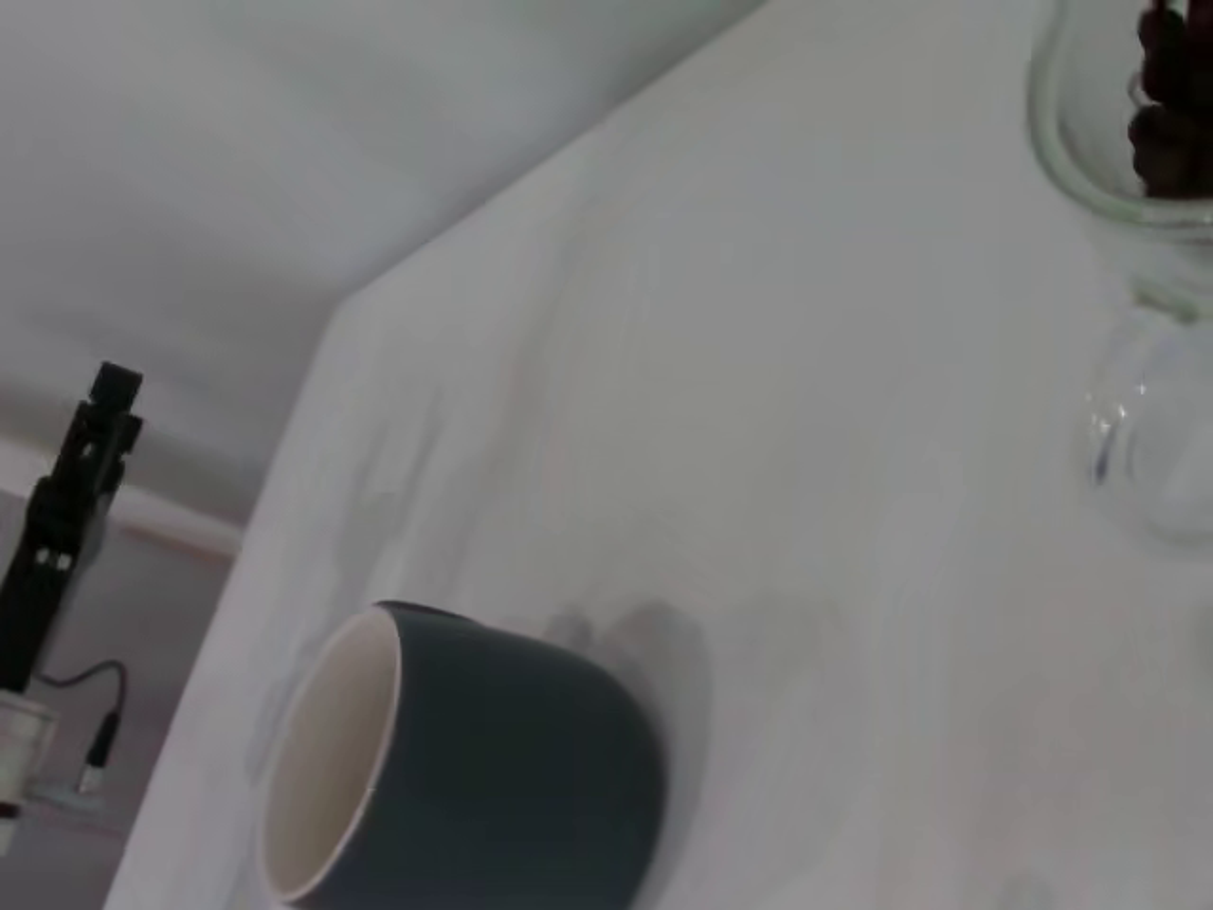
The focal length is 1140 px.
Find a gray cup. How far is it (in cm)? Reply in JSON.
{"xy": [465, 766], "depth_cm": 28.5}
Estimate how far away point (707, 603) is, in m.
0.345
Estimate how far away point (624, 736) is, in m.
0.326
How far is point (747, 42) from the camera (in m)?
0.472
